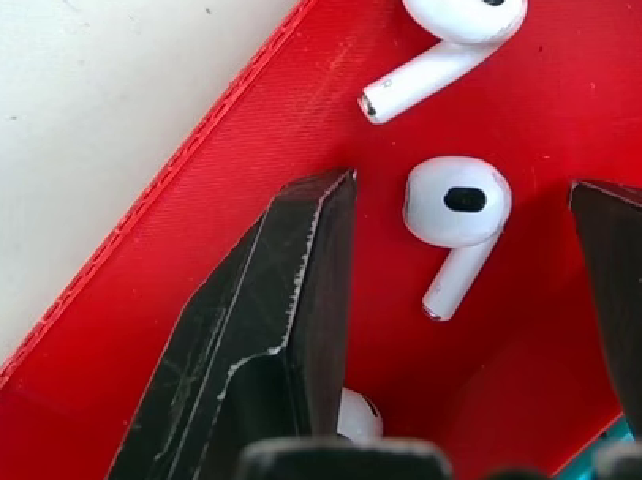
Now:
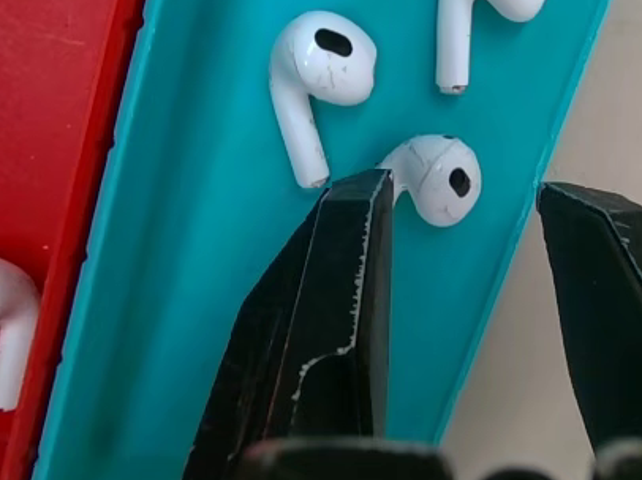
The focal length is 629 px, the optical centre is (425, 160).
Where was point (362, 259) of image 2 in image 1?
on the gripper
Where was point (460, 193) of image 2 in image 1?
moved
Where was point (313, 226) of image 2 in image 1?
on the gripper
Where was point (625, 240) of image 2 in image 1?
on the gripper
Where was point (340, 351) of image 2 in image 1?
on the gripper
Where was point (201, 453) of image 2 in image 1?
on the gripper
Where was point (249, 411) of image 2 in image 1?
on the gripper
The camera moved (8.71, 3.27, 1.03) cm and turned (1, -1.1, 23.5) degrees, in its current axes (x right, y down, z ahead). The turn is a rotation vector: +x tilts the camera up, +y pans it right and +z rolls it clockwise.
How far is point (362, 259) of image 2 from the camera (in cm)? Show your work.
Same point in image 1: it moves with the camera, so can't triangulate
Estimated depth ≈ 6.9 cm
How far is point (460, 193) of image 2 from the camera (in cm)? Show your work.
Same point in image 1: it moved, so can't triangulate
Estimated depth ≈ 11.4 cm
